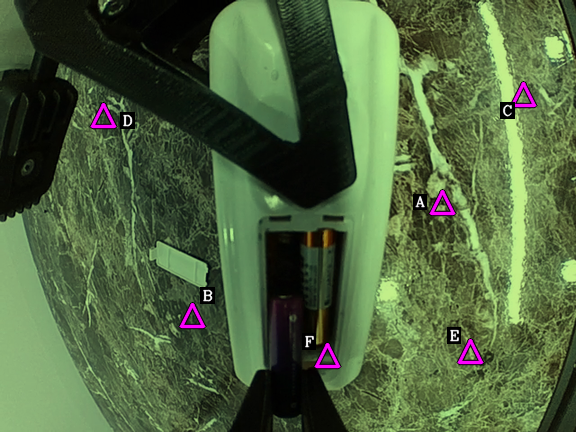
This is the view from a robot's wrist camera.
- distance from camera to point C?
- Approximately 11.8 centimetres
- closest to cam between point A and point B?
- Point A
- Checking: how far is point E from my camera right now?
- Approximately 16.1 centimetres
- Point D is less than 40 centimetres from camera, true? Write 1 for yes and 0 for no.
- 1
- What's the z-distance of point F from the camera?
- Approximately 9.5 centimetres
